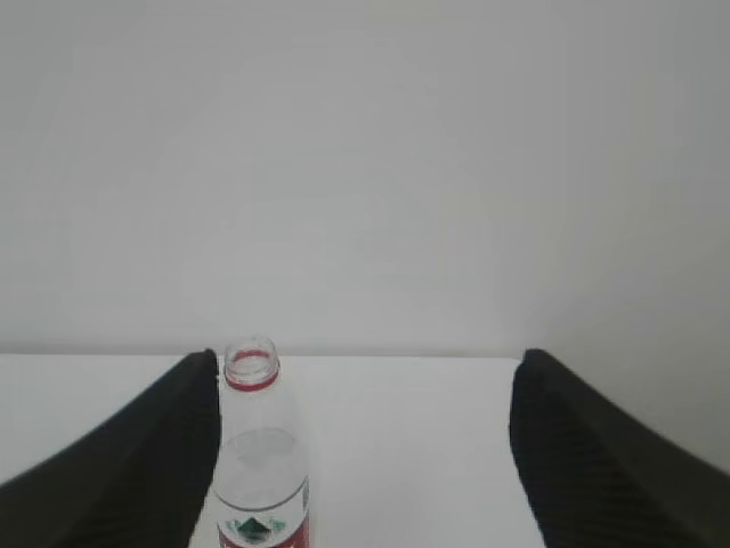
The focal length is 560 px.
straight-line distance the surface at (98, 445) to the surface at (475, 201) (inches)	19.6
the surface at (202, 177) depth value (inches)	20.8
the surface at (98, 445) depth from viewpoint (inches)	3.1
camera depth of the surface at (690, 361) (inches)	26.3
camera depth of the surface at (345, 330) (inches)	24.8
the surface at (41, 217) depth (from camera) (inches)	21.5
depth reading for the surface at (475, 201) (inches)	21.7
